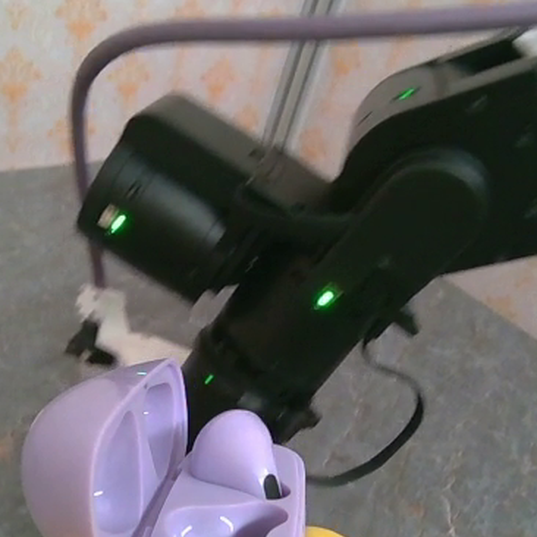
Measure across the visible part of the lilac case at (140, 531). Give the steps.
Actual size ≈ 3.3 cm
Opposite edges: (41, 531), (302, 531)
Size in pixels = 302 - 41 = 261 px
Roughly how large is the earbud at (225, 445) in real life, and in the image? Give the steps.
Actual size ≈ 1.2 cm
Opposite edges: (197, 437), (273, 460)
Size in pixels = √((273 - 197)² + (460 - 437)²) = 79 px
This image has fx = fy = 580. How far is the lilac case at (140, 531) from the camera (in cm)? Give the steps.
Depth = focal length × actual size / size in pixels = 580 × 3.3 / 261 = 7.3 cm
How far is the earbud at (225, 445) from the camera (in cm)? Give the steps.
Depth = focal length × actual size / size in pixels = 580 × 1.2 / 79 = 8.8 cm
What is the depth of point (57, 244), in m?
0.549
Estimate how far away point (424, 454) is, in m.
0.457
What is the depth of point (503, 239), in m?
0.183
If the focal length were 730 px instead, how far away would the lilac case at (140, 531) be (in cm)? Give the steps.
Depth = focal length × actual size / size in pixels = 730 × 3.3 / 261 = 9.2 cm
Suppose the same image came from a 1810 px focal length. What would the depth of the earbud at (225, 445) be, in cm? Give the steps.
Depth = focal length × actual size / size in pixels = 1810 × 1.2 / 79 = 27.5 cm
